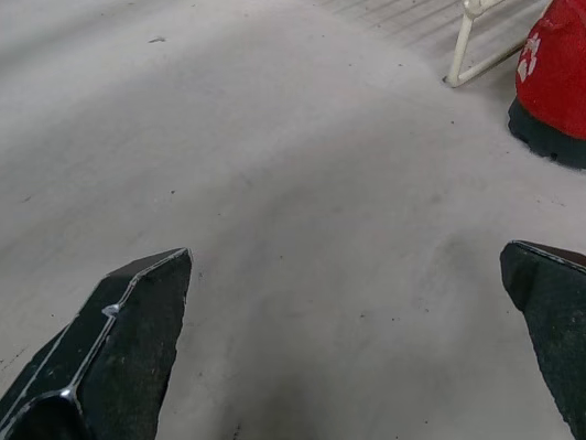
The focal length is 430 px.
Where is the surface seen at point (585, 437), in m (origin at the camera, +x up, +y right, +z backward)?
(-0.037, 0.050, -0.071)

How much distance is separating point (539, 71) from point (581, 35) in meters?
0.02

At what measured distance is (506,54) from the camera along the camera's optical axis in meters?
0.21

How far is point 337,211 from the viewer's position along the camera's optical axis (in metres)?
0.15

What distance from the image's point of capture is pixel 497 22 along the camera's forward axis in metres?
0.22

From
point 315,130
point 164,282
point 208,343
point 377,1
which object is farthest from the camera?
point 377,1

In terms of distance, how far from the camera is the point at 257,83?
20.5 centimetres

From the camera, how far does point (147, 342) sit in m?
0.08

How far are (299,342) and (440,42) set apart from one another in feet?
0.58

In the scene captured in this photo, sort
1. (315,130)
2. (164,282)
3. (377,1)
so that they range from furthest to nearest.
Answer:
1. (377,1)
2. (315,130)
3. (164,282)

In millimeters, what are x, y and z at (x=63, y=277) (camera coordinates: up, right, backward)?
(-18, -74, -142)

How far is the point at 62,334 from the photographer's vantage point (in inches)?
2.62

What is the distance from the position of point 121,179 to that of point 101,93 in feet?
0.21

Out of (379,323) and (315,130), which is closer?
(379,323)

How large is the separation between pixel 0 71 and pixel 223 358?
0.683 feet

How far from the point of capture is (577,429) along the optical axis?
0.241 feet

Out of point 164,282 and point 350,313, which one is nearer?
point 164,282

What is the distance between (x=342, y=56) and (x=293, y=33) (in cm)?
3.6

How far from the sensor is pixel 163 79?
0.697ft

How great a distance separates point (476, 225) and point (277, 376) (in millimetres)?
80

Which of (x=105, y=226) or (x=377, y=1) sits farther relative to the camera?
(x=377, y=1)

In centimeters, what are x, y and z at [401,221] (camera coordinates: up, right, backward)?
(0.0, 3.6, -14.4)

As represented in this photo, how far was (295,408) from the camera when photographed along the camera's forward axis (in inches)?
4.29
